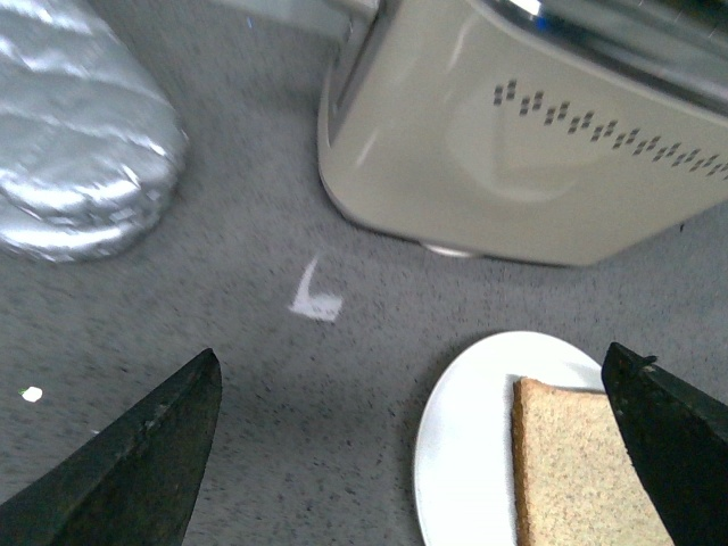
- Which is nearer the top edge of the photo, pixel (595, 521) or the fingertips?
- The fingertips are closer to the top edge than pixel (595, 521).
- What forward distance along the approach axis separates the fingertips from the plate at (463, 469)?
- 9.8cm forward.
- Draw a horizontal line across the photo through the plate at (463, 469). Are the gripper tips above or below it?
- The gripper tips appear above the plate at (463, 469) in the photo.
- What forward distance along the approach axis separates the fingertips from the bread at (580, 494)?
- 9.4cm forward.
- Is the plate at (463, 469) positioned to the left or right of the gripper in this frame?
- The answer is right.
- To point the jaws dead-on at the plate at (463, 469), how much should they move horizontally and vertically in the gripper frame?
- Move 5.0cm right and 16.6cm down.
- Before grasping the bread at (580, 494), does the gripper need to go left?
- No.
